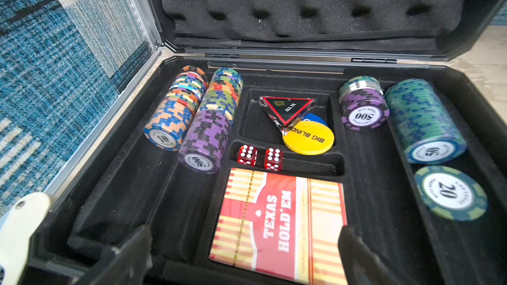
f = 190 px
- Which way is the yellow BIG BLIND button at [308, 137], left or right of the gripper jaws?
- right
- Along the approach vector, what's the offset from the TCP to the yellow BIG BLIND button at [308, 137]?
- 9.4 cm
